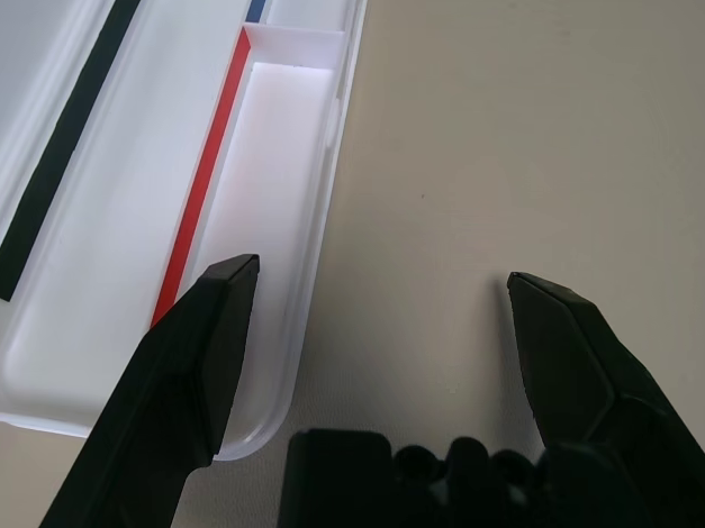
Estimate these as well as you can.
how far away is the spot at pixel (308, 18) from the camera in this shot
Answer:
Estimated at 6.5 inches.
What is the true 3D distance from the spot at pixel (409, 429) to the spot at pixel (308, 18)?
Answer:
My estimate is 5.8 inches.
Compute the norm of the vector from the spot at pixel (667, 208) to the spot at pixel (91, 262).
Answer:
6.9 inches
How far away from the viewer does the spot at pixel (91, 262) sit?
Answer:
Roughly 5.2 inches.
